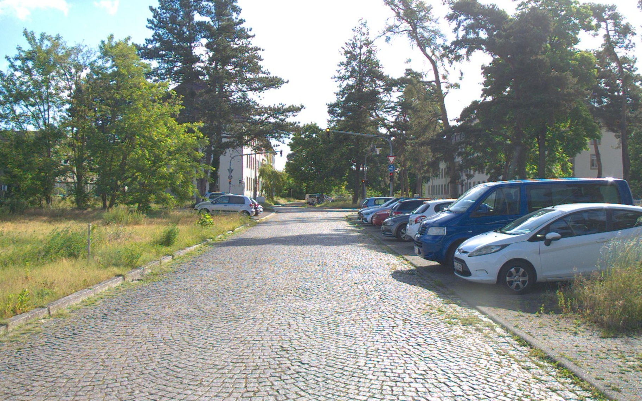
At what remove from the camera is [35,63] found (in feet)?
104

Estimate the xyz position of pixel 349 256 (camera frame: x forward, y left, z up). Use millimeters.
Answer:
(14654, -733, -1370)

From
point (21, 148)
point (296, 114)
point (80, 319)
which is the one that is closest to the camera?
point (80, 319)

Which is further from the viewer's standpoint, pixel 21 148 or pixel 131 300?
pixel 21 148

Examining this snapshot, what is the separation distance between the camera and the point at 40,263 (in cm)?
1070

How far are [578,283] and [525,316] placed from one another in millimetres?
1394

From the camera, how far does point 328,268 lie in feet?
40.2

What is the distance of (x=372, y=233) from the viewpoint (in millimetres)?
24343

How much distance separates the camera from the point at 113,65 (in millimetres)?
33312

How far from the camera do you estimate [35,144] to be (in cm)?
3029

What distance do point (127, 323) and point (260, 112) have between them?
167 ft

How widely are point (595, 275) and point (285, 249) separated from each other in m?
9.18

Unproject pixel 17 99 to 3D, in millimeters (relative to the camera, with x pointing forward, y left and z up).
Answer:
(30507, 16239, 5153)

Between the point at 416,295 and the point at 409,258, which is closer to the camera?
the point at 416,295

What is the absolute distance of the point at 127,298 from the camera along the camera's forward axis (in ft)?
29.3

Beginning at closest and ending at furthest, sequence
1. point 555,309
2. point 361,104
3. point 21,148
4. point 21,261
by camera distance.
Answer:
point 555,309 < point 21,261 < point 21,148 < point 361,104

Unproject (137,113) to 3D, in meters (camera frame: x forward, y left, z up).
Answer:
(33.64, 10.81, 4.92)

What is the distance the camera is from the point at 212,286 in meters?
9.58

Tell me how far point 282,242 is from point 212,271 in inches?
265

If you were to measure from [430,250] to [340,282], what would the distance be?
2.91 meters

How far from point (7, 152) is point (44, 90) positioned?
449 centimetres

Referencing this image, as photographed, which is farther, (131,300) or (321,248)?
(321,248)

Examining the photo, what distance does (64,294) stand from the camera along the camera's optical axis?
857 cm
